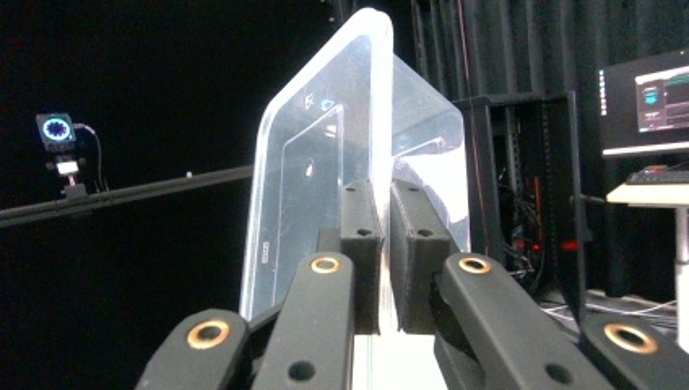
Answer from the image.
- Please tell me whether the spot at (480, 54) or the spot at (649, 51) is farther from the camera.
- The spot at (480, 54) is more distant.
- how about the spot at (95, 338), is it farther than 30 inches from the camera
Write 1 for yes and 0 for no.
- 1
- Give the depth of the spot at (28, 309) relative to the camera.
- Approximately 35.4 inches.
- please estimate depth for the spot at (135, 356)
- Its depth is about 40.8 inches.
- Which of the spot at (462, 18) and the spot at (111, 36) is at the greater distance from the camera?
- The spot at (462, 18) is more distant.
